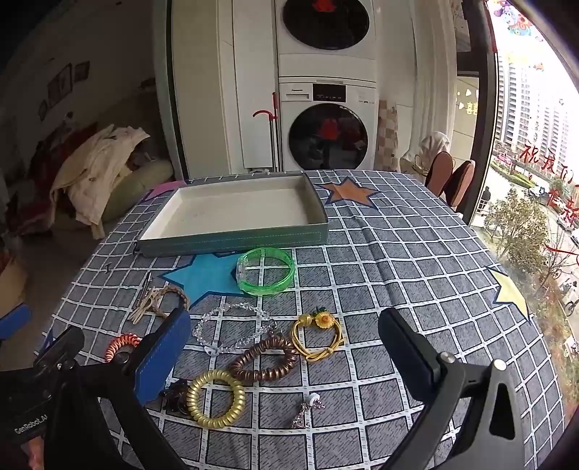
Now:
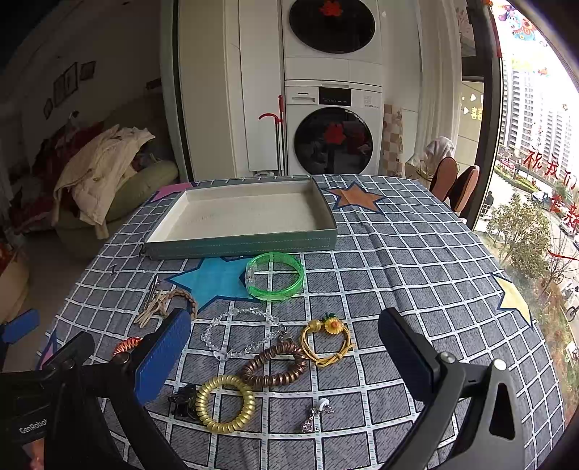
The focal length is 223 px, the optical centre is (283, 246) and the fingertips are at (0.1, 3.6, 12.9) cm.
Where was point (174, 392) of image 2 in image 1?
[166, 387]
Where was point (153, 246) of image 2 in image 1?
[147, 243]
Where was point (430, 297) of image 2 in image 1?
[424, 290]
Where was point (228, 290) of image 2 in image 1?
[219, 285]
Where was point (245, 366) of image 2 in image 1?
[235, 361]
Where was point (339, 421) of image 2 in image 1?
[330, 417]
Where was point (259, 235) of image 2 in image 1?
[251, 230]
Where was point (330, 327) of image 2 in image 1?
[320, 321]
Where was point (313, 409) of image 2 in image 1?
[303, 404]
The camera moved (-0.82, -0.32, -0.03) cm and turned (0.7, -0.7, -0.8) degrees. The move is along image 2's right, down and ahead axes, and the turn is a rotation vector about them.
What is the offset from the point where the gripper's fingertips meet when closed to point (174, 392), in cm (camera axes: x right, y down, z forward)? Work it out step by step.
Same point in image 1: (166, 387)
Lens distortion: too large to triangulate
Depth by eye ≈ 15.8 cm
Right of the camera ≈ -10.2 cm
Down from the camera ≈ 13.6 cm
From the fingertips = (right, down, depth) − fingertips = (-10.2, 13.6, 15.8) − (0.1, 3.6, 12.9) = (-10.3, 10.0, 2.9) cm
Would the fingertips close on that exact spot? no
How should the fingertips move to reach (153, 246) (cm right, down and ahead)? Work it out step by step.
Same point in image 1: (147, 243)
Lens distortion: too large to triangulate
Depth by eye ≈ 29.7 cm
Right of the camera ≈ -19.7 cm
Down from the camera ≈ -0.1 cm
From the fingertips = (right, down, depth) − fingertips = (-19.7, -0.1, 29.7) − (0.1, 3.6, 12.9) = (-19.8, -3.7, 16.8) cm
Would the fingertips close on that exact spot? no
